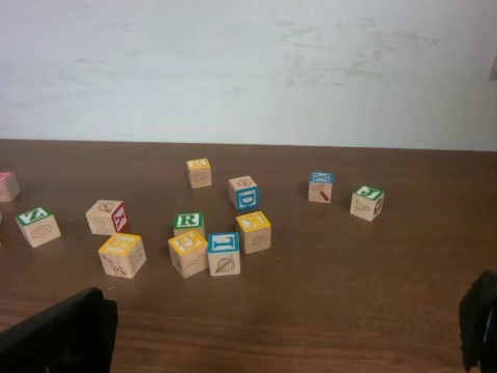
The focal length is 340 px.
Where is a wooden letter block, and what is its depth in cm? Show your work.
Position in the image: (38, 226)
Endpoints: (31, 210), (45, 242)
Size in pixels = sqrt((45 - 31)^2 + (242 - 210)^2) = 35 px
Physical size ≈ 3.9 cm
Depth = focal length * physical size / size in pixels = 340 * 3.9 / 35 = 37.9 cm
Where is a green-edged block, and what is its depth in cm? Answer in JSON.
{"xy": [368, 192], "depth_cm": 43.4}
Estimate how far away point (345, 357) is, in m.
0.263
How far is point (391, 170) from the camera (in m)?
0.554
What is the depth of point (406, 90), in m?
0.585
